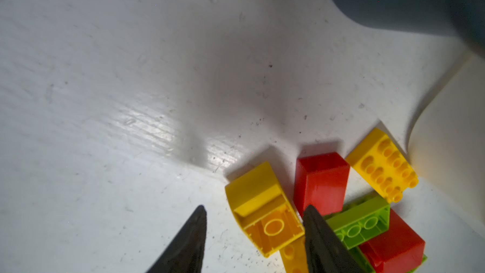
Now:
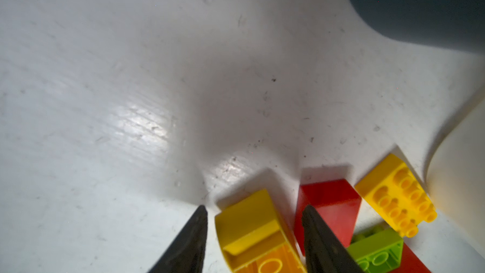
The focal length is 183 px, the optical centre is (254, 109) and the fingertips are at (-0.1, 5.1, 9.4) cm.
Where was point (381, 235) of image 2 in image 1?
[370, 202]
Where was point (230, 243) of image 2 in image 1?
[239, 206]
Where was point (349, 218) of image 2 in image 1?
[340, 187]
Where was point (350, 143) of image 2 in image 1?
[338, 119]
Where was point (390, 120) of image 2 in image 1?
[372, 98]
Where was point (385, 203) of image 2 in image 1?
[371, 170]
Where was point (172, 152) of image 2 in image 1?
[187, 131]
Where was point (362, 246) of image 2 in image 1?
[354, 212]
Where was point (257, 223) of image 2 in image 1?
[261, 189]
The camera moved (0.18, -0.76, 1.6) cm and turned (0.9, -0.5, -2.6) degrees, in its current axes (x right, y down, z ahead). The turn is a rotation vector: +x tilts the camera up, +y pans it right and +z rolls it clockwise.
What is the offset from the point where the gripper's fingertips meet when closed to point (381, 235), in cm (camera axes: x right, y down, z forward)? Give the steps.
Same point in image 1: (370, 202)
Lens distortion: small
With the camera's turn undone = (370, 202) rotated by (-0.9, 0.5, 2.6) degrees = (369, 211)
Shift in y = 211 - 235 = -24 px
Pixels from centre = 211 - 109 = 102 px
Depth = (focal length * move down - pixels from centre * move ahead) / shift = (183 * (-0.76) - 102 * 1.6) / (-24) = (-139.08 - 163.2) / (-24) = -302.28 / (-24) = 12.6 cm
Right of the camera: about 8.8 cm
Down from the camera: about 8.1 cm
Offset = (right, down, depth) - fingertips = (8.8, 8.1, 12.6) - (-0.1, 5.1, 9.4) = (8.9, 3.0, 3.2) cm
Would the fingertips close on that exact spot? no
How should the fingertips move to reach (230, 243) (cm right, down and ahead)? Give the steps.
Same point in image 1: (239, 206)
Lens distortion: small
With the camera's turn undone = (239, 206) rotated by (-0.9, 0.5, 2.6) degrees = (236, 209)
Shift in y = 209 - 243 = -34 px
Pixels from centre = 209 - 109 = 100 px
Depth = (focal length * move down - pixels from centre * move ahead) / shift = (183 * (-0.76) - 100 * 1.6) / (-34) = (-139.08 - 160) / (-34) = -299.08 / (-34) = 8.8 cm
Right of the camera: about -1.2 cm
Down from the camera: about 6.0 cm
Offset = (right, down, depth) - fingertips = (-1.2, 6.0, 8.8) - (-0.1, 5.1, 9.4) = (-1.1, 0.9, -0.6) cm
Would the fingertips close on that exact spot? yes
